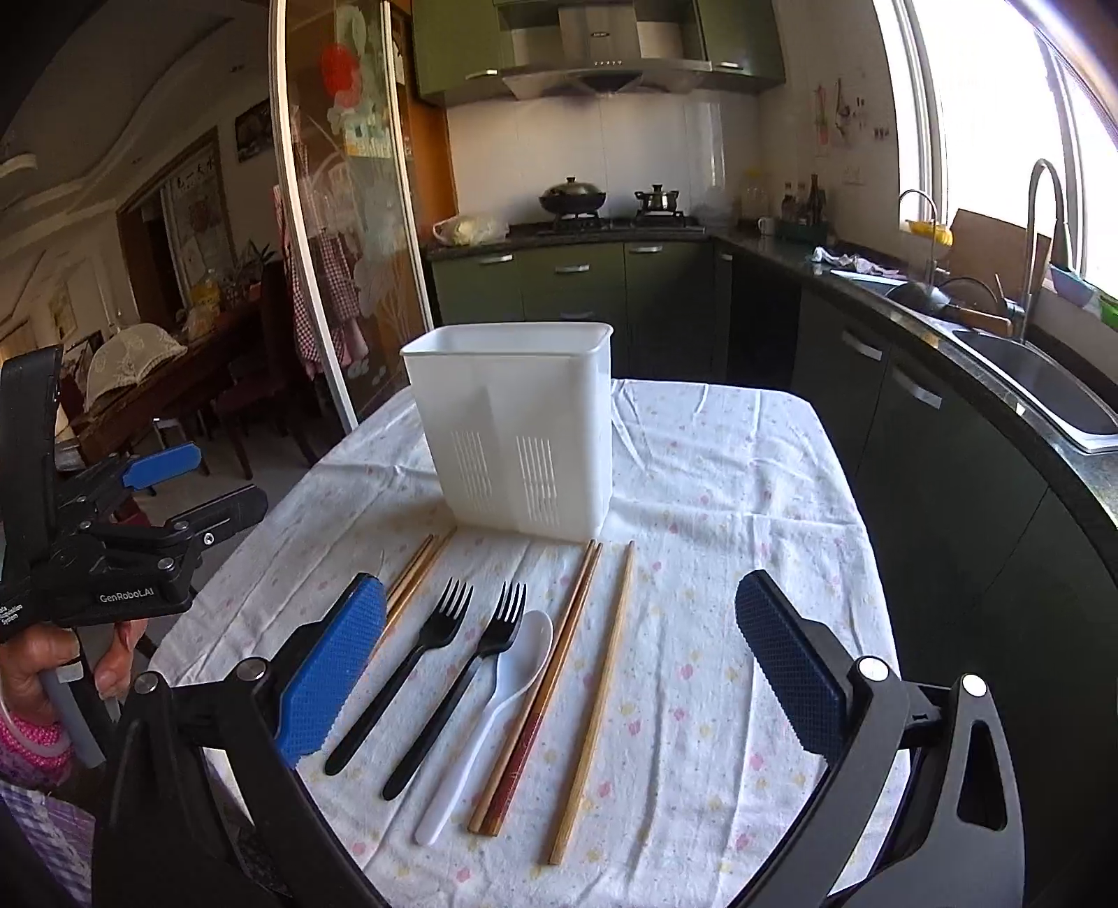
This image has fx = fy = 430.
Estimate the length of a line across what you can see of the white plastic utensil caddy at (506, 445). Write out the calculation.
Actual span ~ 16.3 cm
Edge pixels: (506, 528), (507, 323)
Apparent span = sqrt((507 - 506)**2 + (528 - 323)**2) = 205 px
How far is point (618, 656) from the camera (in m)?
0.249
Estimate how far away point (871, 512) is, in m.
0.649
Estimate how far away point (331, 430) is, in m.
2.093
